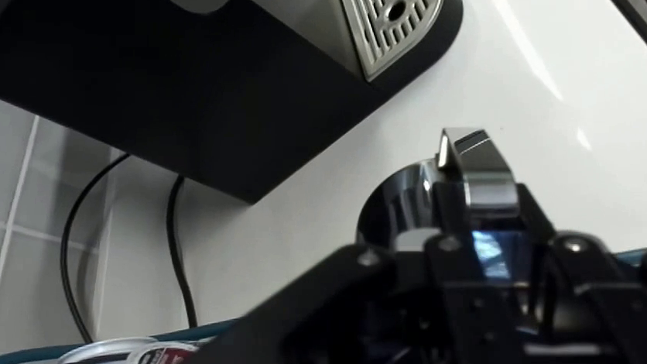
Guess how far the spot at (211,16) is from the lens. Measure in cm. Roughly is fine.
~50 cm

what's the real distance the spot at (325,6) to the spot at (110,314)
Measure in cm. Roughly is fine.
~42 cm

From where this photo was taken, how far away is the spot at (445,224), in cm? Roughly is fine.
~14 cm

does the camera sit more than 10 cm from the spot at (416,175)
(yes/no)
yes

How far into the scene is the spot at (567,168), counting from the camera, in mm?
~428 mm

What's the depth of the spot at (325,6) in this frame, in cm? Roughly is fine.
~62 cm

